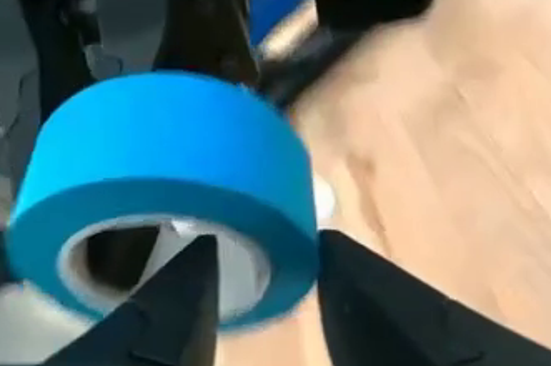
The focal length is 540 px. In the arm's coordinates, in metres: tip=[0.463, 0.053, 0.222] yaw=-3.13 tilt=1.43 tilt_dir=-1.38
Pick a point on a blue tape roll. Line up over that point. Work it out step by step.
Blue tape roll: pixel (163, 143)
Where the gripper would land: (263, 253)
Error right in the image ≈ 0.009 m (as if seen from straight overhead; perspective puts the point's pixel left of the landing spot)
Error up in the image ≈ -0.001 m
Image right, in the arm's axes = (cos(yaw), sin(yaw)) = (cos(-3.13), sin(-3.13)) = (-1.000, -0.012)
Image up, in the arm's axes = (-sin(yaw), cos(yaw)) = (0.012, -1.000)
Move = error right · image right + error up · image up = 0.009 · (-1.000, -0.012) + (-0.001) · (0.012, -1.000) = (-0.009, 0.001) m
Goal = tip + move = (0.463, 0.053) + (-0.009, 0.001) = (0.454, 0.054) m
Distance to move = √((-0.009)² + 0.001²) = 0.009 m
Lined up already (within 0.02 m)? 0.009 < 0.02, so yes
